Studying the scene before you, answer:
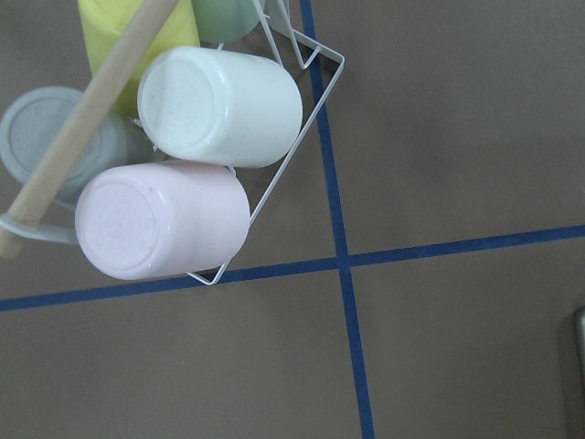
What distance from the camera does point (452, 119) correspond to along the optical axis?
365mm

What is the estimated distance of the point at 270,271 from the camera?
1.184 ft

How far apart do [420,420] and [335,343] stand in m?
0.090

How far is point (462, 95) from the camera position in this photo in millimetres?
367

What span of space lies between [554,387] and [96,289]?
387mm

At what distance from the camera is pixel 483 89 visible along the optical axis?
36.6 cm

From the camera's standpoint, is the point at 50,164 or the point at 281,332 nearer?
the point at 50,164

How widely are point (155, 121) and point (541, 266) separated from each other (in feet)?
1.039

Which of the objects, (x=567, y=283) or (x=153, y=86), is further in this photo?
(x=567, y=283)

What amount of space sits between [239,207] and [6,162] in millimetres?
124

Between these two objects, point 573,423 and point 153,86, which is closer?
point 153,86

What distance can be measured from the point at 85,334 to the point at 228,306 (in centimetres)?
12.6

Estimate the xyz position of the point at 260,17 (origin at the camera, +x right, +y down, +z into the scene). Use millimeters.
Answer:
(-21, -128, 267)

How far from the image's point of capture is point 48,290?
36.9 centimetres

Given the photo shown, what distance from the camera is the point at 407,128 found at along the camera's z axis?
1.203 ft

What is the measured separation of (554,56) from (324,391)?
347 millimetres

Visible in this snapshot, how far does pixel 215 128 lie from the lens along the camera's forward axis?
0.215 metres

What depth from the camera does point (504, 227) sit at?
354 mm

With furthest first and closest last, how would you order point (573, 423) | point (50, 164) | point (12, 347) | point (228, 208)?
point (12, 347), point (573, 423), point (228, 208), point (50, 164)

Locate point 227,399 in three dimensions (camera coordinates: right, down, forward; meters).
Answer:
(-0.055, 0.147, 0.352)

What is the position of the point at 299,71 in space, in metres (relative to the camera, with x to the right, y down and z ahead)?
(0.006, -0.133, 0.377)

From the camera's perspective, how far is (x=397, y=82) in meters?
0.371

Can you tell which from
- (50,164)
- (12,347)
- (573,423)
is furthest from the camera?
(12,347)
